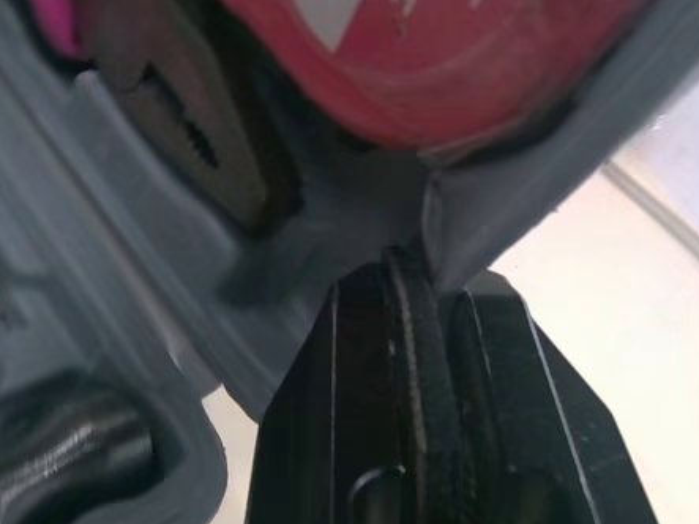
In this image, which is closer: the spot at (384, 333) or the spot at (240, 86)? the spot at (384, 333)
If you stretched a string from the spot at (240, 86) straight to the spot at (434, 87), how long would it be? 4.6 cm
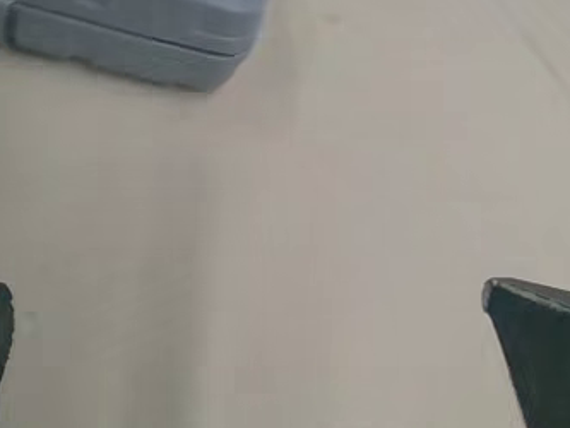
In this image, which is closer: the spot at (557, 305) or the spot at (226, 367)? the spot at (557, 305)
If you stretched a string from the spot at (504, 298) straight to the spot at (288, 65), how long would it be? 18.2 cm
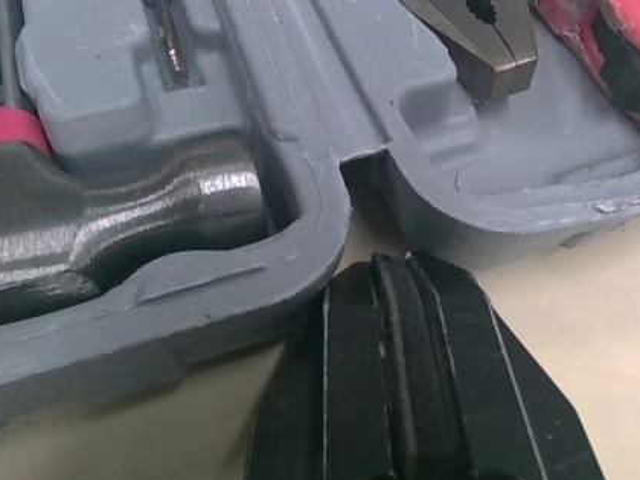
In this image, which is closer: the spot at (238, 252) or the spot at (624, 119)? the spot at (238, 252)
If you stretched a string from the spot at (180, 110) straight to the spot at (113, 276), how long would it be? 3.2 cm
